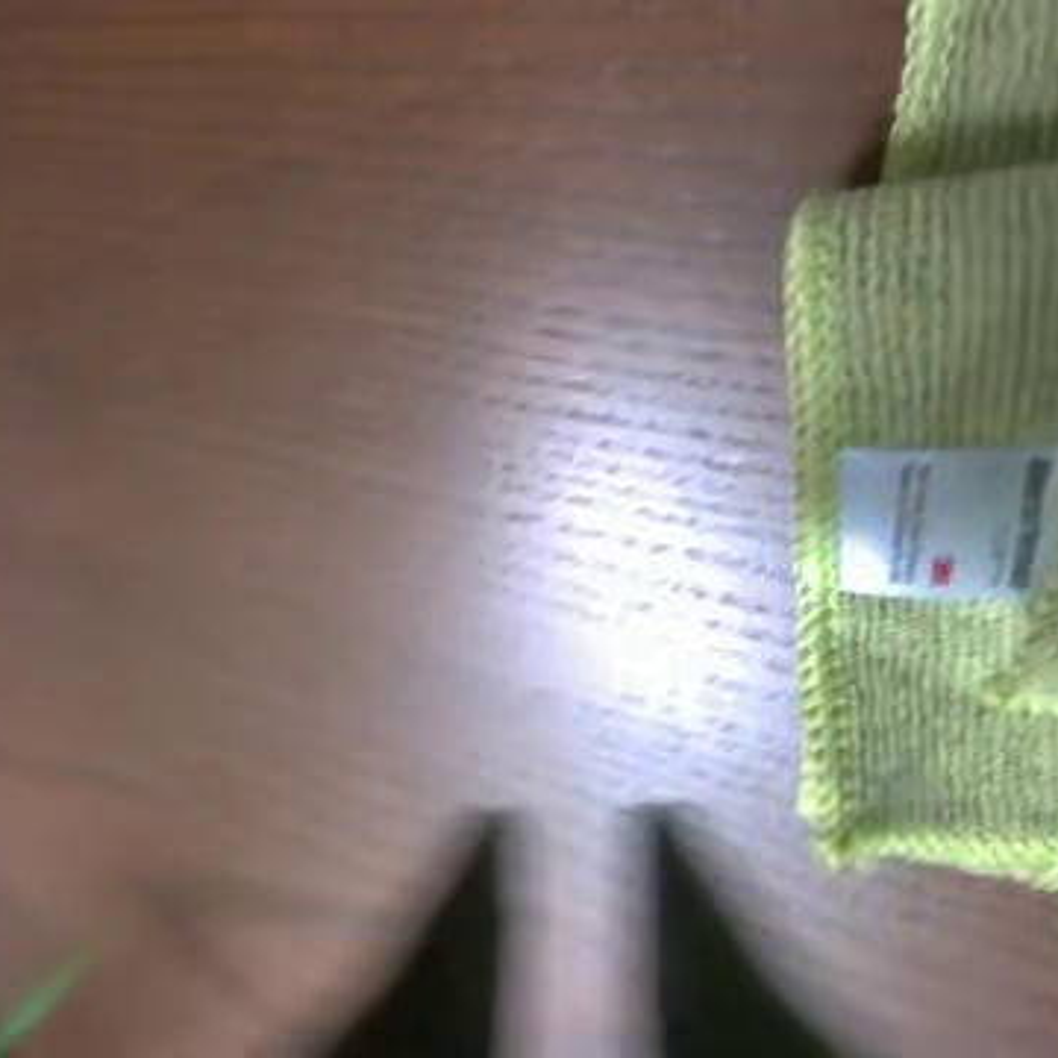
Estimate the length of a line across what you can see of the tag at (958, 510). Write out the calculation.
Actual size ≈ 1.8 cm
Edges: (958, 451), (958, 598)
Size in pixels = 598 - 451 = 147 px
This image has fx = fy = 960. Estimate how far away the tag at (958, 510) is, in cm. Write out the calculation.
Depth = focal length · actual size / size in pixels = 960 · 1.8 / 147 = 11.8 cm
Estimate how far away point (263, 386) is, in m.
0.16
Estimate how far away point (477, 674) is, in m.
0.17
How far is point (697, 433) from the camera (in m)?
0.13
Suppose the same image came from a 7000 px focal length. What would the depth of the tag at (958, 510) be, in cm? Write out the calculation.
Depth = focal length · actual size / size in pixels = 7000 · 1.8 / 147 = 85.7 cm
